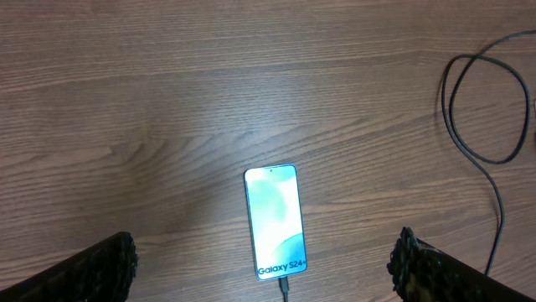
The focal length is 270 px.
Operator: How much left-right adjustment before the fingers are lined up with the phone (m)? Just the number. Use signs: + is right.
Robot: 0.012
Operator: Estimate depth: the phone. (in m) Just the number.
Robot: 0.390
